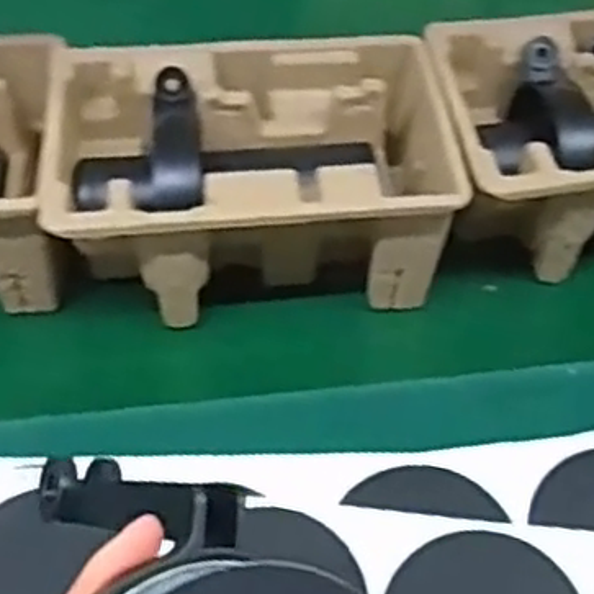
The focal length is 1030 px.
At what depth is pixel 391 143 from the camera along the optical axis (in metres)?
0.662

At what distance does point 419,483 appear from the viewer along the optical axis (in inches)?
20.84

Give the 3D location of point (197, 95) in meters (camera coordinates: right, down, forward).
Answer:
(-0.058, -0.116, 0.589)

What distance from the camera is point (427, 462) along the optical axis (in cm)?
54.0

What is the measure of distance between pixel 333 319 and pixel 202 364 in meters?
0.083

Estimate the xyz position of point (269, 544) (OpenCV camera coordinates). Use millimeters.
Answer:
(-13, 118, 506)

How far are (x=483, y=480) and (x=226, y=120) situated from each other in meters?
0.249

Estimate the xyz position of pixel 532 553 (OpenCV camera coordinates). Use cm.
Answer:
(11.1, 12.0, 49.0)

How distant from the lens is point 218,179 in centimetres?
54.6

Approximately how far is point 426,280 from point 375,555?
0.178 metres

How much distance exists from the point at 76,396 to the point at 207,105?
0.194 metres

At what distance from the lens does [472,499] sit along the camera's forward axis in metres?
0.522

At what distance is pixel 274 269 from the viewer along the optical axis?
0.632 metres

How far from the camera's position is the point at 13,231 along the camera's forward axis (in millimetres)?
547

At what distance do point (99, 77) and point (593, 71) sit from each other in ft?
0.983

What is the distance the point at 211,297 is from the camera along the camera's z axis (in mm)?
633

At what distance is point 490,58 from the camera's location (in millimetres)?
626

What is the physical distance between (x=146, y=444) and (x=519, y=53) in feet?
1.065
